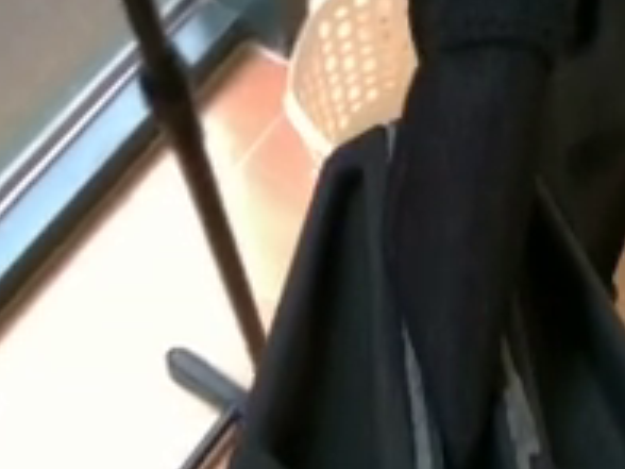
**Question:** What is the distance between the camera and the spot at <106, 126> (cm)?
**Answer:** about 155.1 cm

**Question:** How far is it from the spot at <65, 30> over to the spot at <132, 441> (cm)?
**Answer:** about 56.4 cm

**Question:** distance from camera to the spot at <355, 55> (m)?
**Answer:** about 1.424 m

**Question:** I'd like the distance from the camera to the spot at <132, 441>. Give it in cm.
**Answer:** about 138.0 cm

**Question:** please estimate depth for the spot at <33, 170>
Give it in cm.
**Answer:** about 151.1 cm

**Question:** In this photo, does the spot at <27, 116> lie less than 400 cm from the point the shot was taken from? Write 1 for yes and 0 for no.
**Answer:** 1

